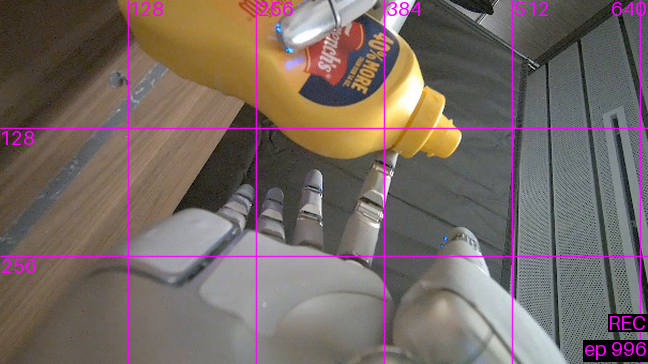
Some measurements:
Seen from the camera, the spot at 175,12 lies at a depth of 139 mm.
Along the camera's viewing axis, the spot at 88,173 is 240 mm out.
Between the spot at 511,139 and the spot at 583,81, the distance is 1026 mm.
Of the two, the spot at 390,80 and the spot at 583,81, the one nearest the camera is the spot at 390,80.
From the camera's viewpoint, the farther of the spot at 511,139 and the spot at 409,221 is the spot at 511,139.
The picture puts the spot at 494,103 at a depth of 812 mm.
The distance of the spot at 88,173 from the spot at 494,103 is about 1029 mm.
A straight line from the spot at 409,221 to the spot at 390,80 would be 534 mm long.
